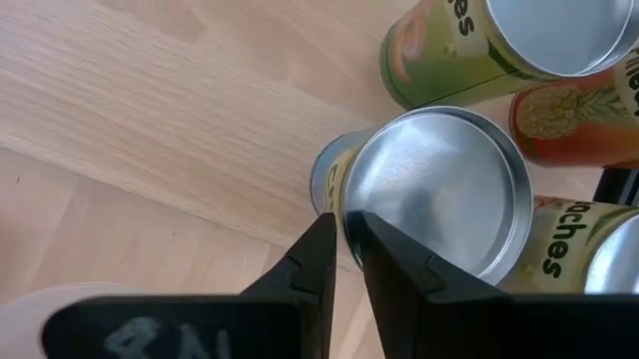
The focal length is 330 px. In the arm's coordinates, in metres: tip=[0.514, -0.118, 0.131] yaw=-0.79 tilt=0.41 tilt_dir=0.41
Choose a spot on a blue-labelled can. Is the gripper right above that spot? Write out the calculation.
Blue-labelled can: pixel (429, 189)
Spot straight below the gripper: (351, 233)
Offset right in the picture ≈ 0.028 m
Offset up in the picture ≈ 0.015 m
Picture right, in the arm's axes = (cos(yaw), sin(yaw)) = (cos(-0.79), sin(-0.79)) = (0.704, -0.710)
Picture up, in the arm's axes = (-sin(yaw), cos(yaw)) = (0.710, 0.704)
Move = offset right · picture right + offset up · picture up = 0.028 · (0.704, -0.710) + 0.015 · (0.710, 0.704) = (0.030, -0.009) m
New position = tip + move = (0.514, -0.118) + (0.030, -0.009) = (0.544, -0.127) m
Length of the move = √(0.030² + (-0.009)²) = 0.031 m
Lined up (within 0.02 m)? 0.031 ≥ 0.02, so no
